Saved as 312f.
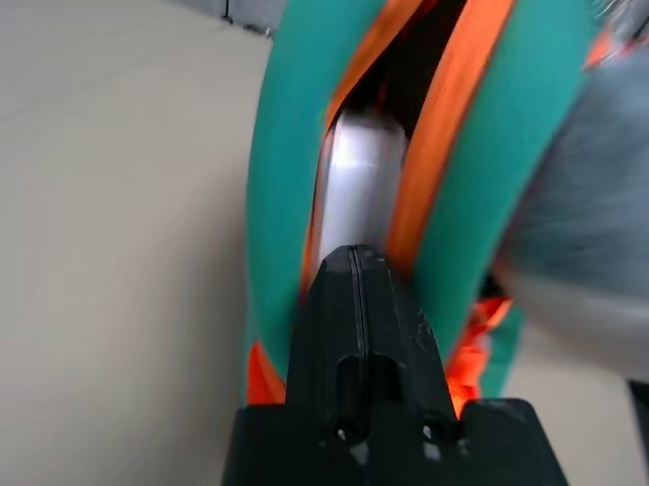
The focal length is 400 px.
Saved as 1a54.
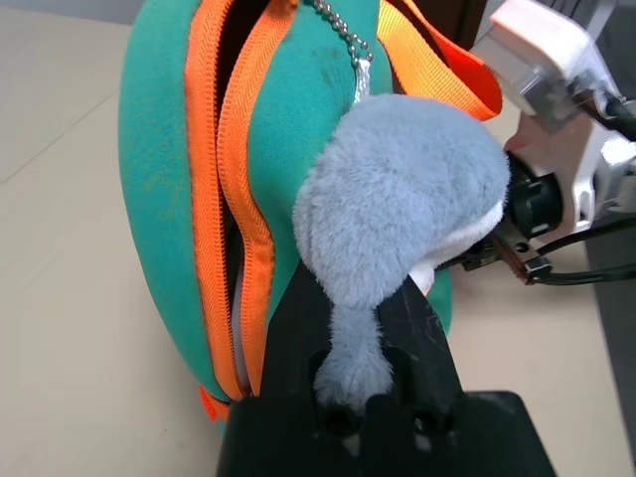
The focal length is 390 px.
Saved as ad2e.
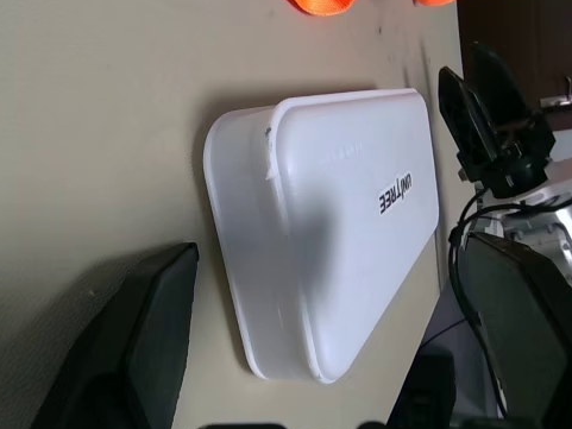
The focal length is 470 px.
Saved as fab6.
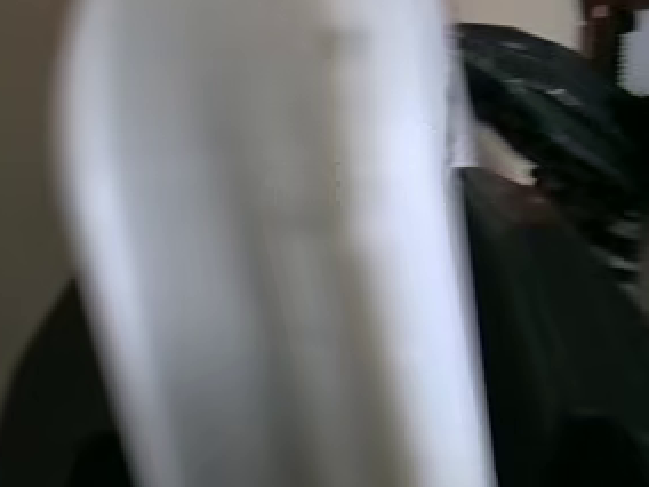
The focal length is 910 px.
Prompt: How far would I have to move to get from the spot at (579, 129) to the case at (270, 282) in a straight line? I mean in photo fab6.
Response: 0.220 metres

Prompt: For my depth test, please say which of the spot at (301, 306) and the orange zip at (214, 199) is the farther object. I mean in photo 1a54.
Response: The orange zip at (214, 199)

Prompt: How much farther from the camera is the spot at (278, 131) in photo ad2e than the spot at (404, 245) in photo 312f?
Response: 0.025 metres

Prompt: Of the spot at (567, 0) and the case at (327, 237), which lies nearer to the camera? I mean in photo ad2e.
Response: The case at (327, 237)

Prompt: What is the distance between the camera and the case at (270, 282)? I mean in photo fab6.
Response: 0.080 metres

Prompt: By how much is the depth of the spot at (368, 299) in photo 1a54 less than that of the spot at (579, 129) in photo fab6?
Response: 0.195 metres

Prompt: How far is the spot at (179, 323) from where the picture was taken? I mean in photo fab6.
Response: 0.082 metres

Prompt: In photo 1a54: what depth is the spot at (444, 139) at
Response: 0.097 metres

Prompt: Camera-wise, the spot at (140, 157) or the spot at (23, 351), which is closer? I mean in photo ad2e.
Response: The spot at (23, 351)

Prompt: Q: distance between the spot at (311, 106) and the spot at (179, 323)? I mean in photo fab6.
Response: 0.023 metres

